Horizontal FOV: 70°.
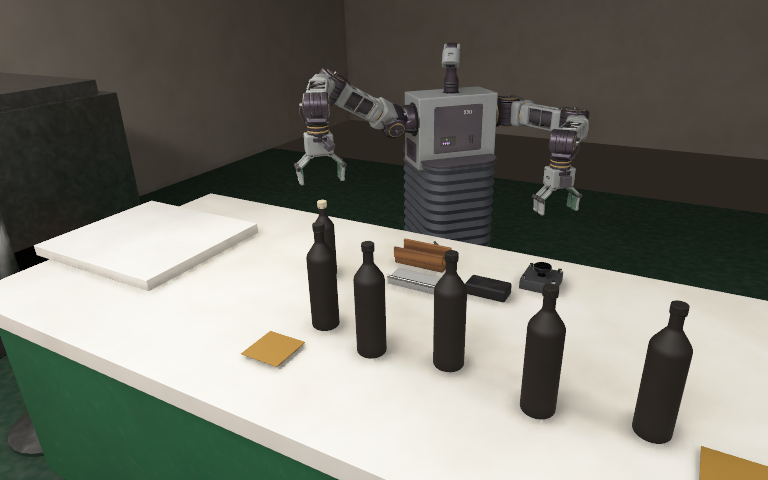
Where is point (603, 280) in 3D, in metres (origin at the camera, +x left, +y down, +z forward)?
(-0.703, 0.130, 1.766)

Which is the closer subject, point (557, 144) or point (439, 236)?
point (557, 144)

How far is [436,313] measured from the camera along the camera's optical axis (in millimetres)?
1308

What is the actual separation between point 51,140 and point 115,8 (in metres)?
2.23

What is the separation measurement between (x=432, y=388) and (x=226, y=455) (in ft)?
1.88

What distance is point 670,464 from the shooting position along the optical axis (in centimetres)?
108.1

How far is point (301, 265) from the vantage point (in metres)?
1.92

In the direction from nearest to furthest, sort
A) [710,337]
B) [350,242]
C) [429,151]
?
[710,337], [350,242], [429,151]

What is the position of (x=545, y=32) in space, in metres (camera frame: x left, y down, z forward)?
(-1.883, -2.420, 6.433)

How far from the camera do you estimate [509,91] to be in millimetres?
6888

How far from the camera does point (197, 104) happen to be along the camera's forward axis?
221.96 inches

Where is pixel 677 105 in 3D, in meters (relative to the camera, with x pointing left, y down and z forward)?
(-3.221, -1.476, 6.053)

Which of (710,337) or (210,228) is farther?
(210,228)

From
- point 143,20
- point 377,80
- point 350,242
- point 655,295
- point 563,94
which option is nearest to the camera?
point 655,295

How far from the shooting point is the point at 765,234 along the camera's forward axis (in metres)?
4.10

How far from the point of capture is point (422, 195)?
231.0 centimetres

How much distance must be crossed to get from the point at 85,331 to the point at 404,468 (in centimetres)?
102.6

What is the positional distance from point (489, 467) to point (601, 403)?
0.33m

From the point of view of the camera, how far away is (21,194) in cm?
294.0

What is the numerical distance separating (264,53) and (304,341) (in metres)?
5.56

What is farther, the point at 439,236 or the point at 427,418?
the point at 439,236

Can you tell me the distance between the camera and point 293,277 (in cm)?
183.5

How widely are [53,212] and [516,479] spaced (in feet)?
9.88
